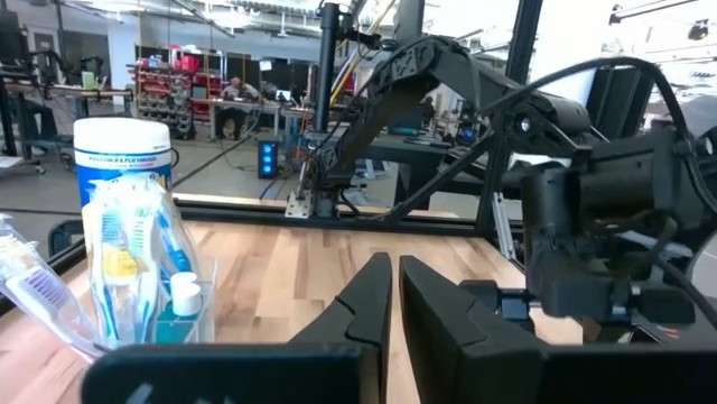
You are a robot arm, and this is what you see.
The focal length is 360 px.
true distance the surface at (509,251) to the surface at (466,315) - 45.4 centimeters.
viewer distance to the surface at (490,225) - 52.4 centimeters.
viewer distance to the surface at (193,385) - 3.6 centimeters.
the surface at (117,227) camera range - 20.8 centimeters.
far object the surface at (509,251) vs the surface at (466,315) - The surface at (509,251).
the surface at (163,163) observed depth - 30.8 centimeters.
the surface at (487,143) depth from viewpoint - 48.3 centimeters.
